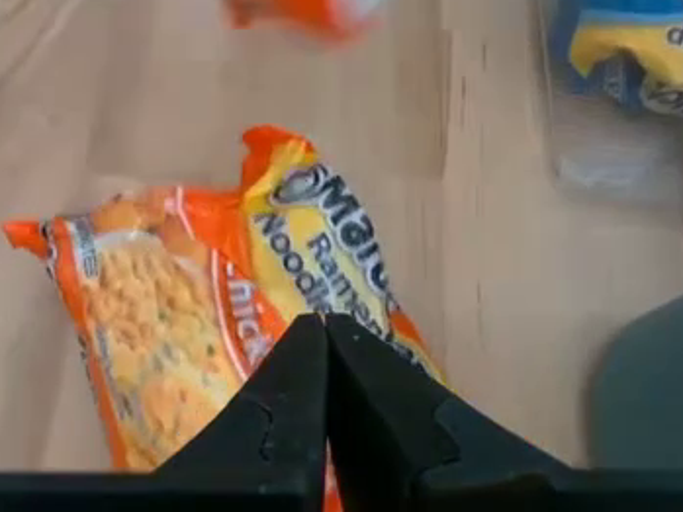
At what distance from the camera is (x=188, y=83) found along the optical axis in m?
0.244

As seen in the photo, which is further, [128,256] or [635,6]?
[635,6]

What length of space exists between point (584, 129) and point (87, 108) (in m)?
0.213

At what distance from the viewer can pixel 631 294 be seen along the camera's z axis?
275 millimetres

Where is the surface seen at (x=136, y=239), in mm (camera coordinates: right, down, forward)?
(-61, -5, 181)

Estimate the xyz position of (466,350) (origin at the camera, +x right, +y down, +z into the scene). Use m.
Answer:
(0.046, 0.035, 0.246)

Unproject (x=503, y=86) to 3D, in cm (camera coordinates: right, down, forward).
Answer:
(7.1, -7.6, 28.8)

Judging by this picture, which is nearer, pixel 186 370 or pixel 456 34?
pixel 186 370

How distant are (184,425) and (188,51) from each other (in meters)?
0.151

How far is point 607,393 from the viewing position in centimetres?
24.7

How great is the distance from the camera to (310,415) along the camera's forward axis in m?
0.071

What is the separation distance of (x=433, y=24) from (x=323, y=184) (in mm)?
126

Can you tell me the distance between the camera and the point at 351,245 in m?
0.202

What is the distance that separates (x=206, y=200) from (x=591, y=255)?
0.167 metres

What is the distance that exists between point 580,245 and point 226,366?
16.6 cm

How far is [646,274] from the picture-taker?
280 millimetres

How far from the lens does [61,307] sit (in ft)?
0.675

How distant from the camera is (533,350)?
0.836ft

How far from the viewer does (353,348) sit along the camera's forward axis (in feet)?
0.298

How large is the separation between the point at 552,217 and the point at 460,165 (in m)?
0.044

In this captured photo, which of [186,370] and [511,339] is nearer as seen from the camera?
[186,370]
